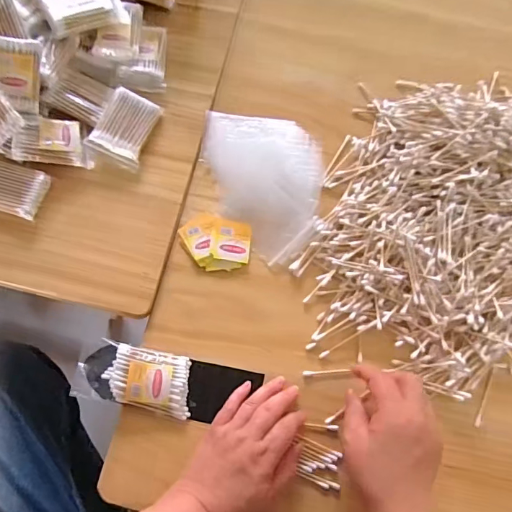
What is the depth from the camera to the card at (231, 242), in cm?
50.4
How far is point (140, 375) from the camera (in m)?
0.449
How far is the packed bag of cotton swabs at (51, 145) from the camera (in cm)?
50.9
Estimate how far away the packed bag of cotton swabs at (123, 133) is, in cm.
52.4
